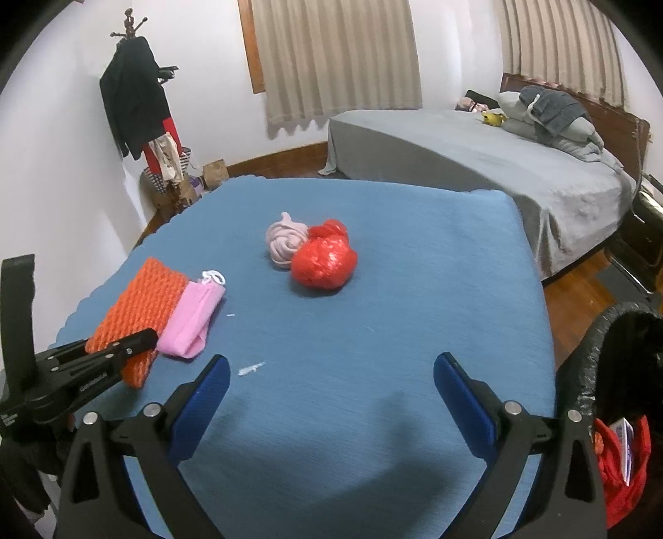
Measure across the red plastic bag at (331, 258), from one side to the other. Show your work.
Actual span ≈ 4.7 cm
Opposite edges: (304, 243), (353, 270)
Span in the image = sqrt((353 - 304)^2 + (270 - 243)^2) = 56 px
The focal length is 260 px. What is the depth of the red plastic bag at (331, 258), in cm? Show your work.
Depth = focal length * actual span / span in the image = 260 * 4.7 / 56 = 21.8 cm
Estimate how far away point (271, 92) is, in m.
1.679
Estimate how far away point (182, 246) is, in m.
0.330
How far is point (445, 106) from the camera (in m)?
2.206
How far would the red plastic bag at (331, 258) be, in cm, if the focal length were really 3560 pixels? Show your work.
Depth = focal length * actual span / span in the image = 3560 * 4.7 / 56 = 298.8 cm
